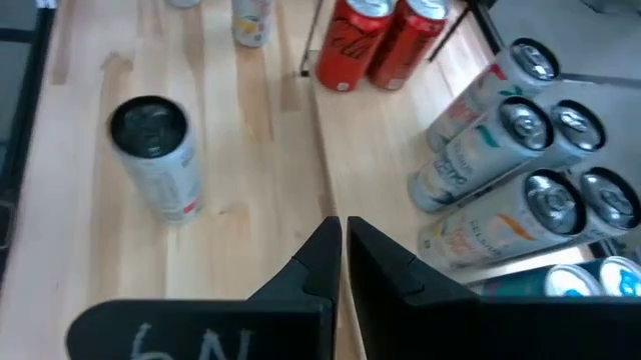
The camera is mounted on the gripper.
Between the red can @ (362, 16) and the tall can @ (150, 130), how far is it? 9.1 inches
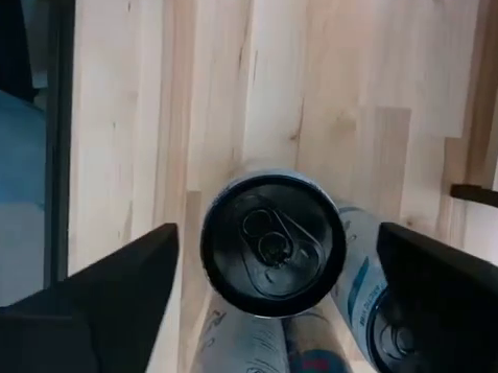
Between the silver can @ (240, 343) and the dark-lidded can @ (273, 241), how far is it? 3.2 inches
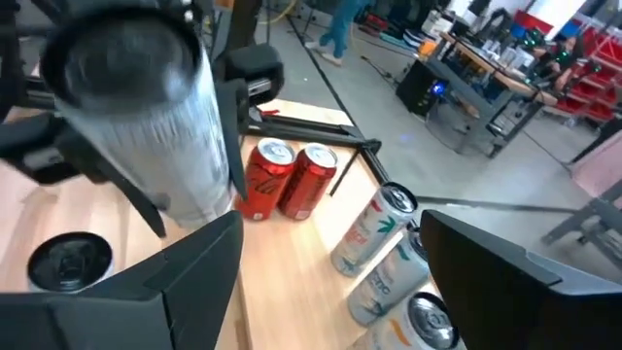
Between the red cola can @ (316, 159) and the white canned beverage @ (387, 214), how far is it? 5.0 inches
